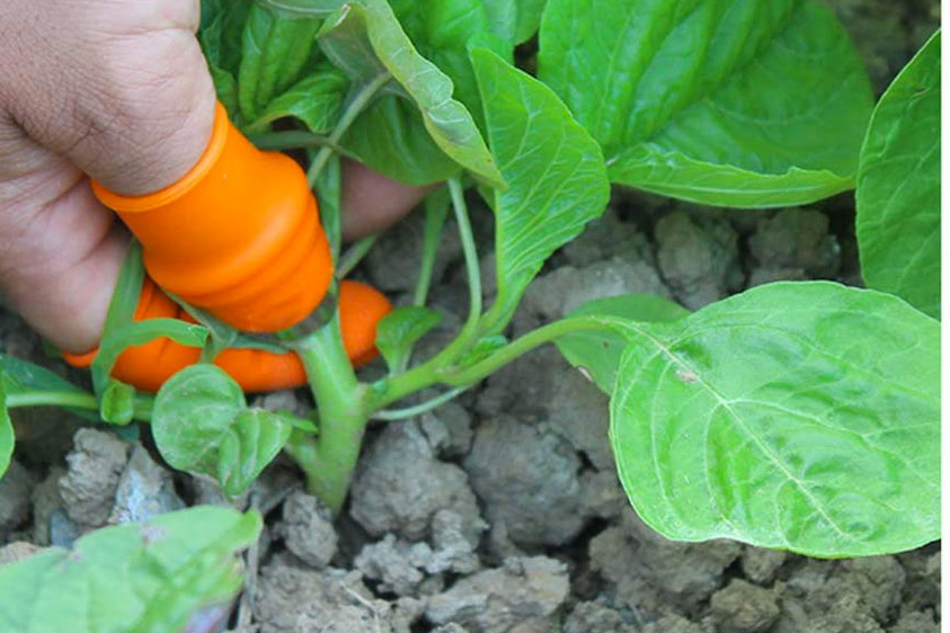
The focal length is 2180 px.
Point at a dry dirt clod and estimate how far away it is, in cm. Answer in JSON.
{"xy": [509, 616], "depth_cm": 35.1}
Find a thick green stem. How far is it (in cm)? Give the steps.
Position in the image: (333, 416)
Edges: (330, 321), (335, 510)
Size in pixels = √((335 - 330)² + (510 - 321)²) = 189 px
Real size ≈ 3.2 cm
Depth = focal length · real size / size in pixels = 2180 · 3.2 / 189 = 36.9 cm
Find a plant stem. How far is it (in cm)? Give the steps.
Position in the image: (486, 364)
Edges: (369, 400), (637, 323)
Size in pixels = √((637 - 369)² + (400 - 323)²) = 279 px
Real size ≈ 4.6 cm
Depth = focal length · real size / size in pixels = 2180 · 4.6 / 279 = 35.9 cm
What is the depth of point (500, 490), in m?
0.37
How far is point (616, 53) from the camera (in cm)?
35.7
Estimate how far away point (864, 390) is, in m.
0.32
